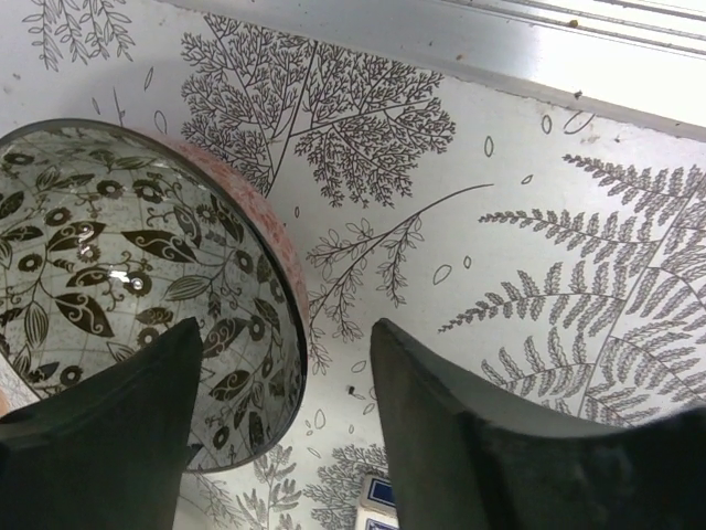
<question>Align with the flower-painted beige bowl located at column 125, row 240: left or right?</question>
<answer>left</answer>
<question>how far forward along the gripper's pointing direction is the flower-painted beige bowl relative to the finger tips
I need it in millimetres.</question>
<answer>43</answer>
